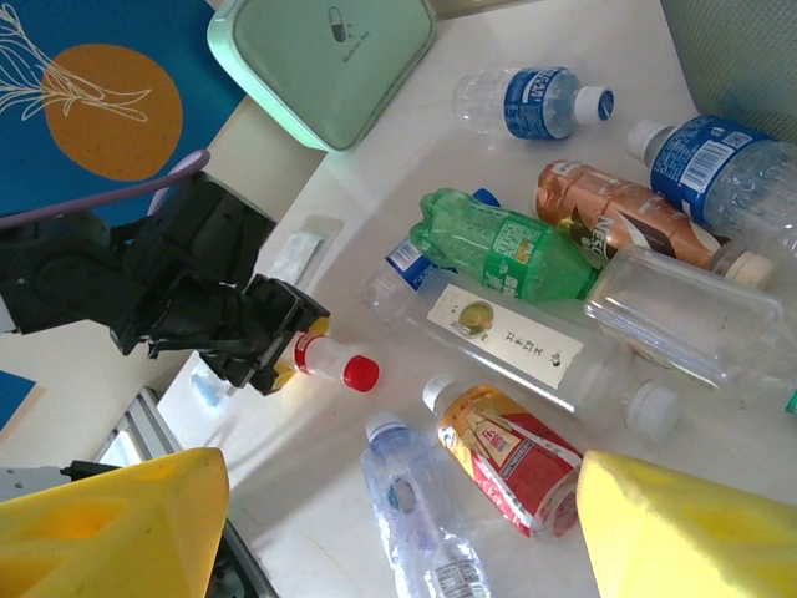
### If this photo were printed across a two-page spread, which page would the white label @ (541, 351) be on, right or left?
Right

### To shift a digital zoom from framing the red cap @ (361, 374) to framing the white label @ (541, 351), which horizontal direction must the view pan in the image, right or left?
Right

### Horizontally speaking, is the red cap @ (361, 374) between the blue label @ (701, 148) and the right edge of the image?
No

